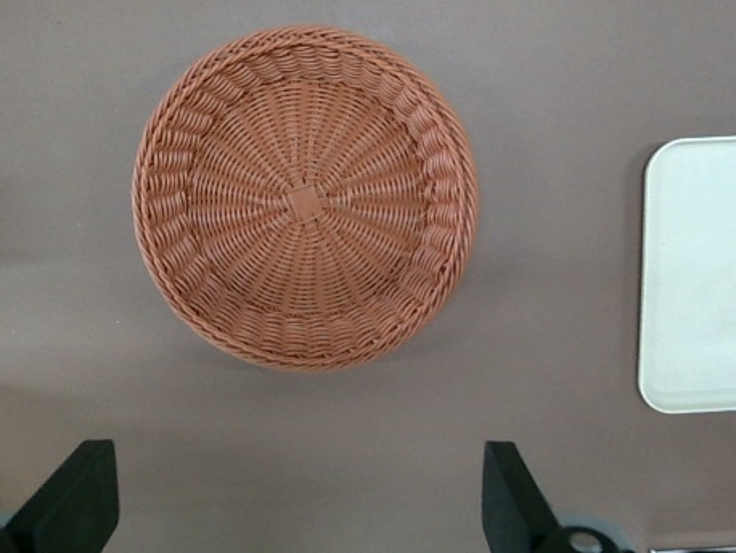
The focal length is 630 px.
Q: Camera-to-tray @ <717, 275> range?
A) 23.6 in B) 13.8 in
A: A
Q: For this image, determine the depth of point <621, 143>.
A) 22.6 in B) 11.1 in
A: A
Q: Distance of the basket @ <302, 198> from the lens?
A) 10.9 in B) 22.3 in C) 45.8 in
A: B
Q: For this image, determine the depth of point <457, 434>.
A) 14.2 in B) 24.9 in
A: B
